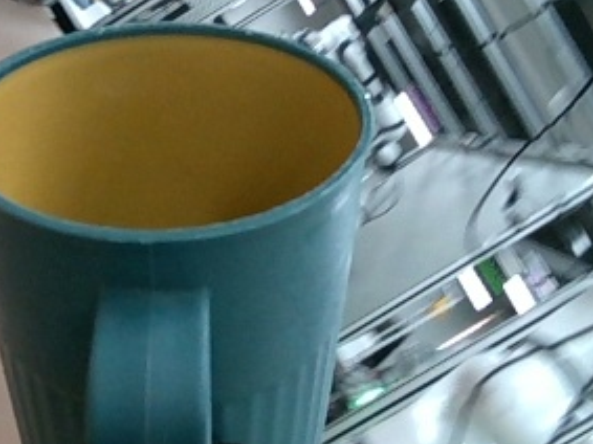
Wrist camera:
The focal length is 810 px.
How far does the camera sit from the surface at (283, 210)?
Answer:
12.9 cm
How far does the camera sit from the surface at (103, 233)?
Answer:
12.0 cm
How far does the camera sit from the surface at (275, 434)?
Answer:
16.2 cm
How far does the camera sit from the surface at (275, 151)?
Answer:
17.5 cm
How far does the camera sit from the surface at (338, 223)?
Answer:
14.0 cm
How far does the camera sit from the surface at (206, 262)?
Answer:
12.5 cm
